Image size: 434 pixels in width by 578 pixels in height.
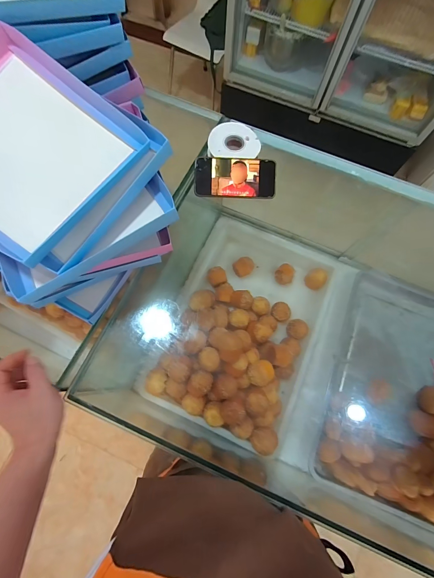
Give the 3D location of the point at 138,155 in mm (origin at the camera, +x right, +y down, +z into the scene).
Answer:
(-108, -184, 378)

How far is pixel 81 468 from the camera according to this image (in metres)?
1.299

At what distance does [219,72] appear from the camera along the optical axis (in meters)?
1.627

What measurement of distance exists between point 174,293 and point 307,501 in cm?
62.3

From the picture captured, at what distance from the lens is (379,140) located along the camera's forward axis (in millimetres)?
1530

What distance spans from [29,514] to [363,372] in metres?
0.783

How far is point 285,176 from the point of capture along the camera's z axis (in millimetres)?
1511

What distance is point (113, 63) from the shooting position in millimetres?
445

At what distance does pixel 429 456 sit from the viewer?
26.09 inches

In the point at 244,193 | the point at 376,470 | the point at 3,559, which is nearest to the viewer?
the point at 3,559

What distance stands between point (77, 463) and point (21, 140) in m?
1.433

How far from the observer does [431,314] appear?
847 millimetres

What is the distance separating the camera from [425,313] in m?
0.855

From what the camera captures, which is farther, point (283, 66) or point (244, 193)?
point (283, 66)

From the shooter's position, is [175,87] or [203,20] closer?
[203,20]

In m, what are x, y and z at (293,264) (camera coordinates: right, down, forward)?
(0.237, -0.075, 0.852)

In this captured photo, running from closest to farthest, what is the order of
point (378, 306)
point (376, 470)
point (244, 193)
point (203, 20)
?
point (244, 193)
point (376, 470)
point (378, 306)
point (203, 20)

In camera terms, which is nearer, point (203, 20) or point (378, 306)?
point (378, 306)

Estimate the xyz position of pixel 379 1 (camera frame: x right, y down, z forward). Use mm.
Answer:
(676, -1196, 1144)

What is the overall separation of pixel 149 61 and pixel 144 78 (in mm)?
112

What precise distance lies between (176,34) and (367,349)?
6.602 feet

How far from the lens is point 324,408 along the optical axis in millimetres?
707

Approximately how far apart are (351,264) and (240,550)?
31.60 inches
